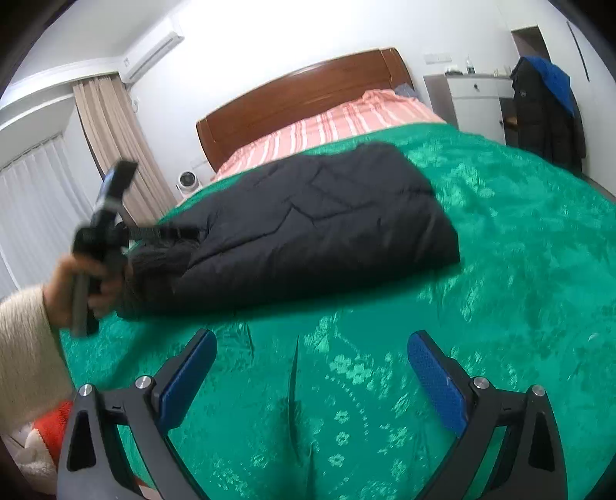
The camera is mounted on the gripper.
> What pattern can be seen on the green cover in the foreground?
It has a pattern of small, pale flowers.
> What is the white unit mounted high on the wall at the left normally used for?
Cooling or heating the room
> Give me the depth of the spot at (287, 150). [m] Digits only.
1.297
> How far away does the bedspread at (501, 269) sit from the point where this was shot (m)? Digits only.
0.143
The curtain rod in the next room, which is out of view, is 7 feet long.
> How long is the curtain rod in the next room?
The curtain rod in the next room is 7 feet long.
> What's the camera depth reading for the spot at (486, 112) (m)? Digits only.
1.000
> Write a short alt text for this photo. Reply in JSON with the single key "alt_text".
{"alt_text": "A gripper's two jaws in front of a bed with a green cover and a folded black padded item, while a hand at the left holds a dark device."}
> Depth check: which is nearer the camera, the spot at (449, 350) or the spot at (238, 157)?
spot at (449, 350)
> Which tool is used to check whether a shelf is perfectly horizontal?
A spirit level
